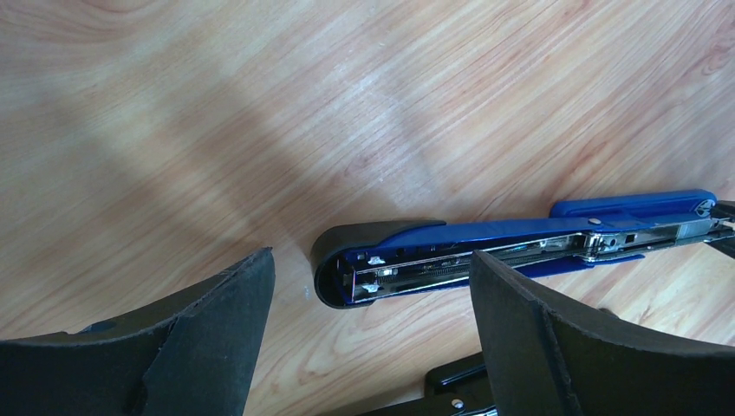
Which is further off, the point at (550, 302) or the point at (369, 354)?
the point at (369, 354)
Give the depth of the point at (281, 392) relative to the camera.
177 millimetres
distance from camera to the point at (271, 314)?
162 millimetres
Which one's nearer, the point at (587, 87) or the point at (268, 107)?
the point at (268, 107)
